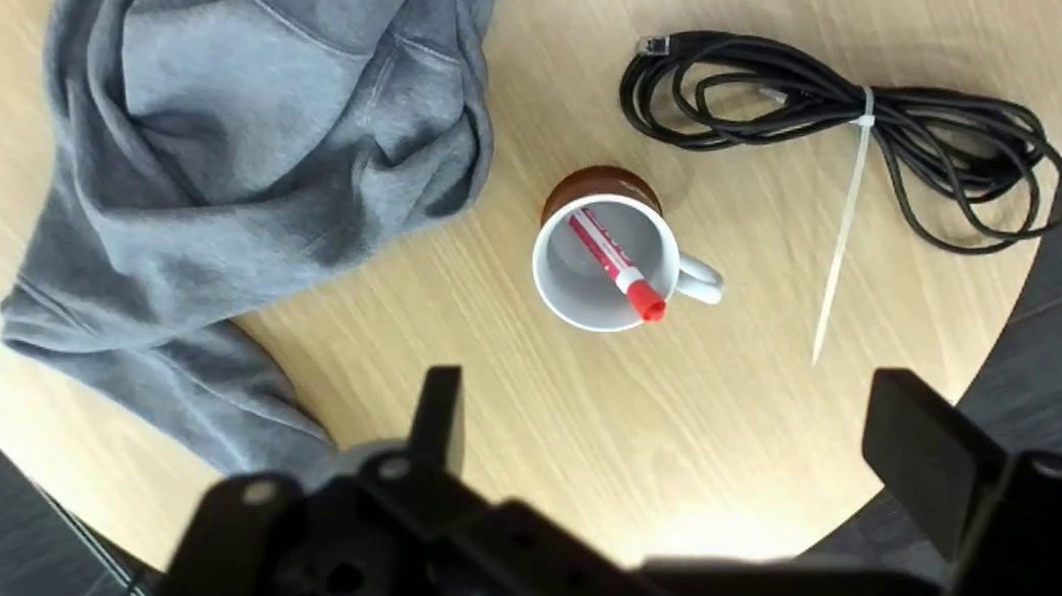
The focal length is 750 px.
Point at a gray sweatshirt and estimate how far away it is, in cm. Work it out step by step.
Location: (229, 155)
Endpoints: (54, 153), (448, 218)
Size in pixels = sqrt((448 - 54)^2 + (218 - 153)^2) = 399 px
Real size: about 27.7 cm
Distance from the camera = focal length * real size / size in pixels = 750 * 27.7 / 399 = 52.1 cm
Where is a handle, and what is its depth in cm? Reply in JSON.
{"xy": [700, 281], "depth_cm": 48.5}
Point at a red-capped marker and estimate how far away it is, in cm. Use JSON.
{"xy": [611, 258], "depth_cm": 49.5}
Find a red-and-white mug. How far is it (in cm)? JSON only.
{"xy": [567, 270], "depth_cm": 55.4}
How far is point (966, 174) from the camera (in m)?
0.509
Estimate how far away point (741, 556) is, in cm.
67.3
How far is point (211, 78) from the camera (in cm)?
44.2
